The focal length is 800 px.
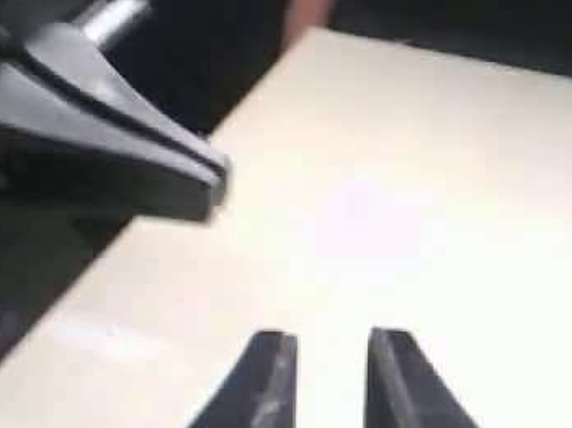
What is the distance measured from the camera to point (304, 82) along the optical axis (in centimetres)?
64.0

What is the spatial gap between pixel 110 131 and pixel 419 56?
47.6 centimetres

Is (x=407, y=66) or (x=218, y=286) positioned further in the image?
(x=407, y=66)

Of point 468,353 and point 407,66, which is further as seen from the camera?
point 407,66

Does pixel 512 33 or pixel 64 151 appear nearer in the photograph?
pixel 64 151

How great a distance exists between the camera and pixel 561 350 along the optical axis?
419 millimetres

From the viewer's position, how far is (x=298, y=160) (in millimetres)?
558

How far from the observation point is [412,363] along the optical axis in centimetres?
10.4

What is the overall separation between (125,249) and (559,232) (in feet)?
0.871

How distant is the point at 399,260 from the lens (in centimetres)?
47.6

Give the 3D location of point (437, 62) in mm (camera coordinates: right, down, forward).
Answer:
(126, -126, 661)

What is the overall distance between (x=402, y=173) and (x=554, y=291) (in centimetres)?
13.6

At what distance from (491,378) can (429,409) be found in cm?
33.2

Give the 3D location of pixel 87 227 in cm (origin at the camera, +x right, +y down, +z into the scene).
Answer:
(-12.0, 0.8, 49.9)

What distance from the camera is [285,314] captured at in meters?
0.446

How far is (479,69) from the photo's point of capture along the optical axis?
65.0cm

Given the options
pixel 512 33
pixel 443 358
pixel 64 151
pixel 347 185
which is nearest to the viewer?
pixel 64 151

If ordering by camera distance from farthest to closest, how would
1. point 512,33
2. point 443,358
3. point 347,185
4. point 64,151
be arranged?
point 512,33
point 347,185
point 443,358
point 64,151

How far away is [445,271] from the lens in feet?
1.535

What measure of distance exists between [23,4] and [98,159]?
0.223 feet

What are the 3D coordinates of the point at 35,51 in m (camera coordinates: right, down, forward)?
(-0.076, -0.050, 0.249)

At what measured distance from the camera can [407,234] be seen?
49.4 centimetres

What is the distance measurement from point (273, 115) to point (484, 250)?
0.203 meters
